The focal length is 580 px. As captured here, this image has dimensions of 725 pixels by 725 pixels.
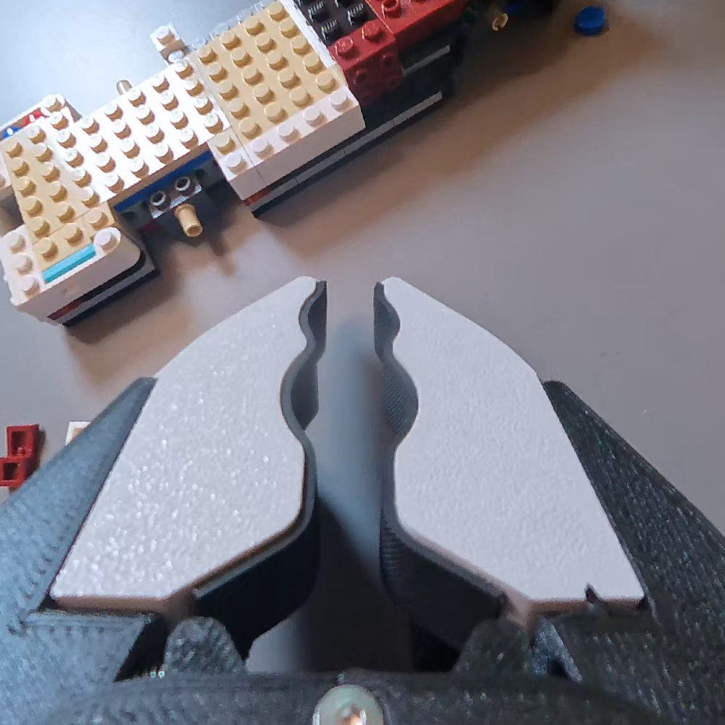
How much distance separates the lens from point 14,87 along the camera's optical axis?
204 mm

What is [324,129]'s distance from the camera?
5.92 inches

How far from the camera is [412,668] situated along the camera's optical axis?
13.1cm

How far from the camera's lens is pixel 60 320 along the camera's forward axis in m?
0.166

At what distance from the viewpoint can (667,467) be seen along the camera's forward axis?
131mm

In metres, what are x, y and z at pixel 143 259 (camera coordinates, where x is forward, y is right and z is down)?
(0.165, -0.064, -0.031)

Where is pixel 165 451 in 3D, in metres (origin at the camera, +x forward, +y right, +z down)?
(0.082, -0.028, 0.012)

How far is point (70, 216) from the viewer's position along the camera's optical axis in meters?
0.157

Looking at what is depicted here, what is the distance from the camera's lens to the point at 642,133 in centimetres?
15.2

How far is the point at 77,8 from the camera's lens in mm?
209

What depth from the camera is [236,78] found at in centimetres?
16.0
